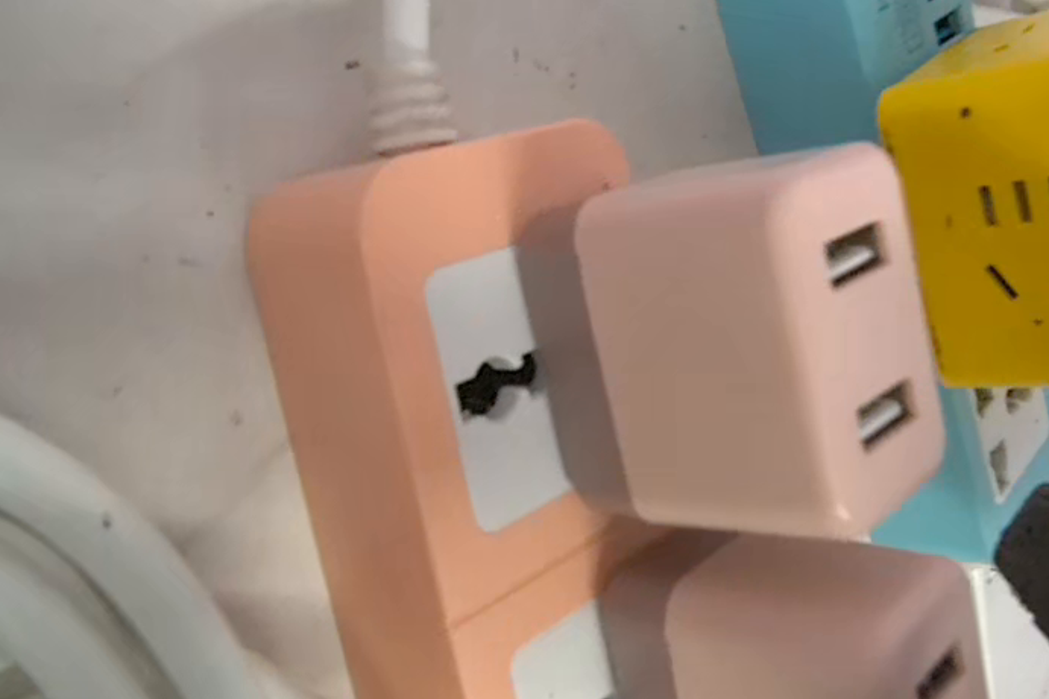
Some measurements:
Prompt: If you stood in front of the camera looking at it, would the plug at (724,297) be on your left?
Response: Yes

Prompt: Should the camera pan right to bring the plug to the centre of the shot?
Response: Yes

